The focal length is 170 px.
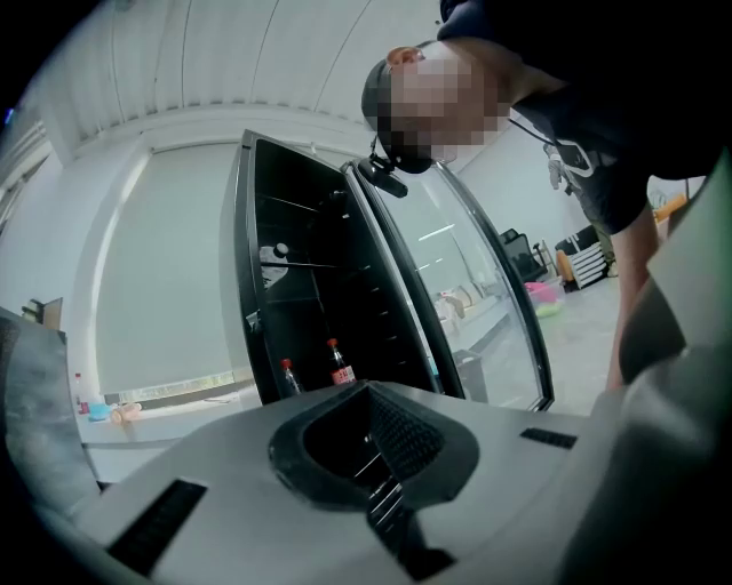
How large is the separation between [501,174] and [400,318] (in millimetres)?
3607

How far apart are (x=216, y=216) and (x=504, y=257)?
5.392 ft

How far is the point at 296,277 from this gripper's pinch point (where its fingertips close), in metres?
0.59

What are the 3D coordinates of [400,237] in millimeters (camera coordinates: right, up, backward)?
(97, 155, -455)

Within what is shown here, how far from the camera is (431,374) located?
395 mm

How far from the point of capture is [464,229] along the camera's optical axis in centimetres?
55.9

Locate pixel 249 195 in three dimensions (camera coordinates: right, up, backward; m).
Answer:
(-0.196, 0.166, -0.238)

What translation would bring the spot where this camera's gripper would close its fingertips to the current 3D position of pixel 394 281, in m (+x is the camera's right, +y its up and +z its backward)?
(0.067, 0.085, -0.342)

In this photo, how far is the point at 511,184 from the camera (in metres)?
2.09

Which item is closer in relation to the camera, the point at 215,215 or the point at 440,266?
the point at 440,266

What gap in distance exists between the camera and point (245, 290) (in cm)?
19.3

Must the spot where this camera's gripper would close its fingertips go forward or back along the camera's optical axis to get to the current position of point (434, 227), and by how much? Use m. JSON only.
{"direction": "forward", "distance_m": 0.425}

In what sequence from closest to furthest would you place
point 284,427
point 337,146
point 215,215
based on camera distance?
point 284,427, point 215,215, point 337,146

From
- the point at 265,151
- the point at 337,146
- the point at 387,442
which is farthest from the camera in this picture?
the point at 337,146

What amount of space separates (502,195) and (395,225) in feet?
10.71

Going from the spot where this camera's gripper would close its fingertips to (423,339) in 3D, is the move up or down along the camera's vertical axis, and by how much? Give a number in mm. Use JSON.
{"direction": "down", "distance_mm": 62}

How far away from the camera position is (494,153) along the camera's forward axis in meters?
2.18

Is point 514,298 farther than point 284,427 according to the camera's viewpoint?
Yes

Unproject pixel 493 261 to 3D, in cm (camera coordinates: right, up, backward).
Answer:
(44.9, 11.4, -52.0)

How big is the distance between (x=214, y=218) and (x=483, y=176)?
3993mm

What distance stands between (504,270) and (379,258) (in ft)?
1.43

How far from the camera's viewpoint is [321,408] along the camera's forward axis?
7.4cm

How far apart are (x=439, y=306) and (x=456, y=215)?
1.240 ft

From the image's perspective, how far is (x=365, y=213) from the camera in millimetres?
509

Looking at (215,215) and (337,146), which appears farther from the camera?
(337,146)

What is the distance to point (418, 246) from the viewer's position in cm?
48.7

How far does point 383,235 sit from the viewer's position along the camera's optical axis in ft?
1.57
